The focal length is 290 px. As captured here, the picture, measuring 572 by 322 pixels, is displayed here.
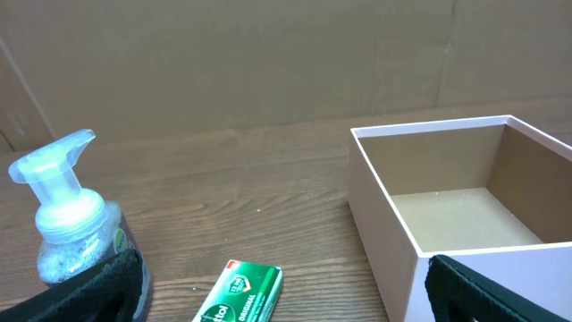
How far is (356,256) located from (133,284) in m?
0.253

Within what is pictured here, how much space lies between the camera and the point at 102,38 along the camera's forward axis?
0.507 metres

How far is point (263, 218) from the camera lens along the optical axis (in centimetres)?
36.7

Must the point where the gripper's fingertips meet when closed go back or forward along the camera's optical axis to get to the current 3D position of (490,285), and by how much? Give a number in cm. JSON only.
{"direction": "back", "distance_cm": 2.3}

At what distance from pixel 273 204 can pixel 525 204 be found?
0.290 meters

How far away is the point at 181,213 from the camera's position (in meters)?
0.388

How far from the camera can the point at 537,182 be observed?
0.299 metres

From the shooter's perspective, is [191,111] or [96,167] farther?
[191,111]

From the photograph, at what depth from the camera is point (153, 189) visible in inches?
17.46

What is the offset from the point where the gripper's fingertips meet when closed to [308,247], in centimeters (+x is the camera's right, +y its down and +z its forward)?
(2.5, 6.0, 22.4)

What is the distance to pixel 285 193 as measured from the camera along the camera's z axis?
1.338ft

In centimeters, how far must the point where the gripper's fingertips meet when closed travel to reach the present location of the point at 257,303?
16.5

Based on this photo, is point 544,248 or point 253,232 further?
point 253,232

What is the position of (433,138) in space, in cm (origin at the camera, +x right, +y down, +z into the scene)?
(17.2, -2.8, 34.0)

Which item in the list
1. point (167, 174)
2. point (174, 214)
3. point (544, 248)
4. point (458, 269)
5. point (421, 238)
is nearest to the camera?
point (458, 269)

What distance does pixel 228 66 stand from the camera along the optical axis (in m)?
0.550

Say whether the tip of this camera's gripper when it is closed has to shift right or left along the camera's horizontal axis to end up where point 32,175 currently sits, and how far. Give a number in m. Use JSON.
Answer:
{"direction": "left", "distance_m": 0.160}

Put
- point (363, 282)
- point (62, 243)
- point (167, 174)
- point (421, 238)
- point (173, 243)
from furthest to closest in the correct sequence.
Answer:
point (167, 174)
point (173, 243)
point (421, 238)
point (363, 282)
point (62, 243)

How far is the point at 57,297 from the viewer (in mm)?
62

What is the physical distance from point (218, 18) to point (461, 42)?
18.32 inches

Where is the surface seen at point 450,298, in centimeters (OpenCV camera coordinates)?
(4.7, 4.0, 8.4)

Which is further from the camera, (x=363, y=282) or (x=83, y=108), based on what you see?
(x=83, y=108)

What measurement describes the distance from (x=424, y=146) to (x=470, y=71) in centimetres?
36.9

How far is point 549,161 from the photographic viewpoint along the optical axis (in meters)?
0.283

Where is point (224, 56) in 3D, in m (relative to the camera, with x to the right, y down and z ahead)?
(-0.116, -0.195, 0.540)

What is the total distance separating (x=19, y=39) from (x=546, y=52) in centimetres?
99.7

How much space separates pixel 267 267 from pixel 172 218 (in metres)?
0.176
